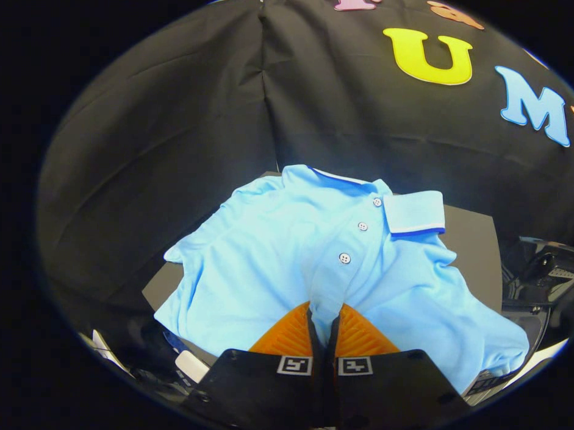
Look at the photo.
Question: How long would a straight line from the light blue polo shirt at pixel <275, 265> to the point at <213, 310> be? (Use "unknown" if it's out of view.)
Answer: 8.2 cm

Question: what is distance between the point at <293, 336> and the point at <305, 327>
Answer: 1.2 cm

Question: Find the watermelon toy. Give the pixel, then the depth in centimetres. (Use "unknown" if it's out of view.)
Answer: unknown

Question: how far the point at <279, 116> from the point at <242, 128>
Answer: 15.6 cm

